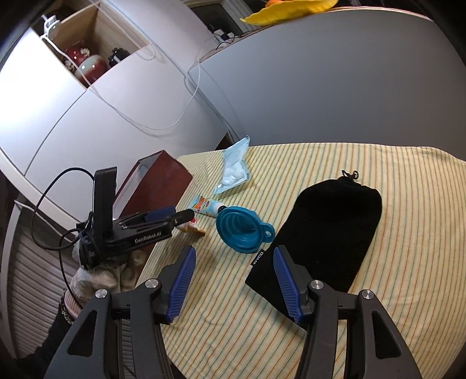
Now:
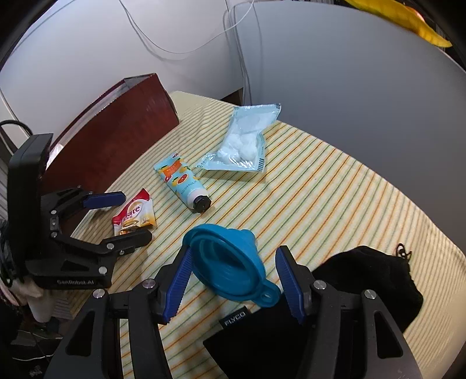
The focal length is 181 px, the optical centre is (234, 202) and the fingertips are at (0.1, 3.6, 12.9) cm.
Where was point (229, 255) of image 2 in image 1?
[244, 224]
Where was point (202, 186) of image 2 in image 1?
[220, 202]
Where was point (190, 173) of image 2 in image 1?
[210, 199]
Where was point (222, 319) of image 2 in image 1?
[251, 262]
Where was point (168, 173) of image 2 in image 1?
[198, 207]
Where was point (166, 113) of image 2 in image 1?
[180, 173]
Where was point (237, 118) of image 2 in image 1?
[226, 157]
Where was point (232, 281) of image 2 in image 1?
[248, 241]
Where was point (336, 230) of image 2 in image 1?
[302, 187]
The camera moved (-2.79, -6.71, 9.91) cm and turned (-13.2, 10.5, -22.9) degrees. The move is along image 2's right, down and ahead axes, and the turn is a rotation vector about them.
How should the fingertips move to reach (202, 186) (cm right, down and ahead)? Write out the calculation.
Match in image 1: (220, 202)
Lens distortion: small
Corrected for the turn = (220, 202) rotated by (13.2, -10.5, 22.9) degrees = (195, 147)
Shift in y = 147 - 186 = -39 px
Pixels from centre = 147 - 202 = -55 px
Depth = (focal length · move down - pixels from centre · move ahead) / shift = (181 · (-6.71) - (-55) · 9.91) / (-39) = (-1214.51 - (-545.05)) / (-39) = -669.46 / (-39) = 17.2 cm
Right of the camera = (x - centre x) · depth / focal length = (202 - 234) · 17.2 / 181 = -3.0 cm
Down from the camera = (y - centre y) · depth / focal length = (186 - 202) · 17.2 / 181 = -1.5 cm
From the fingertips = (right, down, depth) - fingertips = (-3.0, -1.5, 17.2) - (0.1, 3.6, 12.9) = (-3.1, -5.1, 4.3) cm
Between the fingers? no
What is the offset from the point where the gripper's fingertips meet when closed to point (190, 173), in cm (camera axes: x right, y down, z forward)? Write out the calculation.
Match in image 1: (210, 199)
Lens distortion: small
Corrected for the turn = (210, 199) rotated by (13.2, -10.5, 22.9) degrees = (186, 139)
Shift in y = 139 - 173 = -34 px
Pixels from centre = 139 - 202 = -63 px
Depth = (focal length · move down - pixels from centre · move ahead) / shift = (181 · (-6.71) - (-63) · 9.91) / (-34) = (-1214.51 - (-624.33)) / (-34) = -590.18 / (-34) = 17.4 cm
Right of the camera ≈ -4.5 cm
Down from the camera ≈ -2.9 cm
From the fingertips = (right, down, depth) - fingertips = (-4.5, -2.9, 17.4) - (0.1, 3.6, 12.9) = (-4.6, -6.5, 4.5) cm
Between the fingers? no
